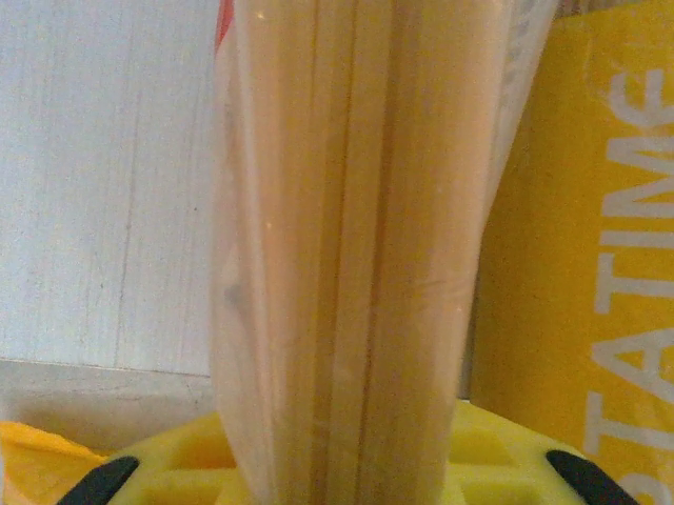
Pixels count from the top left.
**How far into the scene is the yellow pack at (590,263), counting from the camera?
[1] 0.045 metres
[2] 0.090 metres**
2

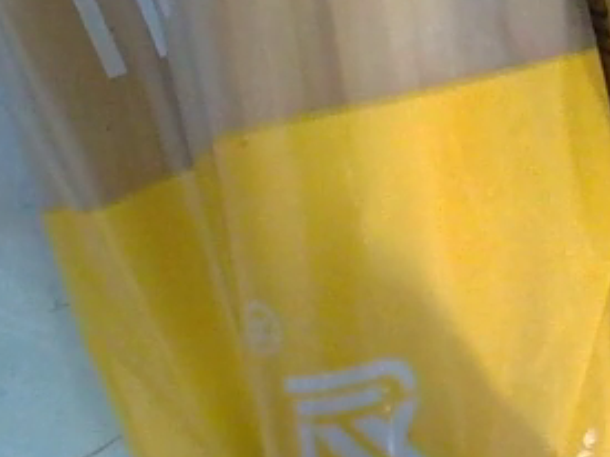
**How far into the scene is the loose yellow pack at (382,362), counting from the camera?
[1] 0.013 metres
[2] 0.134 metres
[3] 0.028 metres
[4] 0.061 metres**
4

